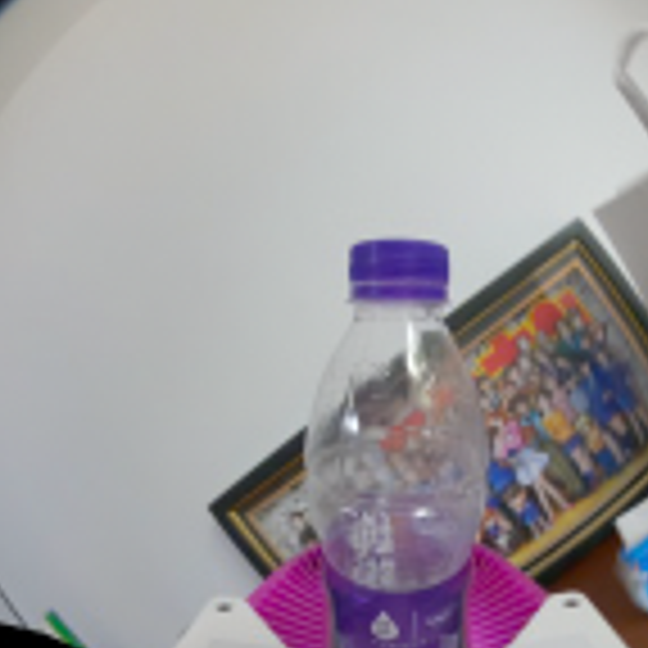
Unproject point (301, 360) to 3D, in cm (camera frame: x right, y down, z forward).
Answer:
(-3.0, 4.6, 51.1)

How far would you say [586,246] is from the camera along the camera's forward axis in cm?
39.0

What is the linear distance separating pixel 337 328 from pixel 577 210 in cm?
36.5

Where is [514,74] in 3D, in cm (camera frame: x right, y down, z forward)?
(25.9, -40.0, 46.2)

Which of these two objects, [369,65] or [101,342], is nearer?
[369,65]

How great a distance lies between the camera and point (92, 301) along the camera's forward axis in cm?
58.7

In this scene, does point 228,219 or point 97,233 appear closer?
point 228,219

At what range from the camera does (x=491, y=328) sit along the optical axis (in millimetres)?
432

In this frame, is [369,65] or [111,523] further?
[111,523]

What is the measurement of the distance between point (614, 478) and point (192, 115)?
811 millimetres

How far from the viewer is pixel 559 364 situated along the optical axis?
401 millimetres

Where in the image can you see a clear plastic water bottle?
(391, 487)

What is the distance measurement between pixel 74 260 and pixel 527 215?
0.730m

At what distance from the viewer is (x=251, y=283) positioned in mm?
528

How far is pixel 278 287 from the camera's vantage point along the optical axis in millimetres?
520

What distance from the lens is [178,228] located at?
0.556 meters

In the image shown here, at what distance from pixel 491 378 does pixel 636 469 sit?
22.9cm

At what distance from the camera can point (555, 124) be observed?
450 mm
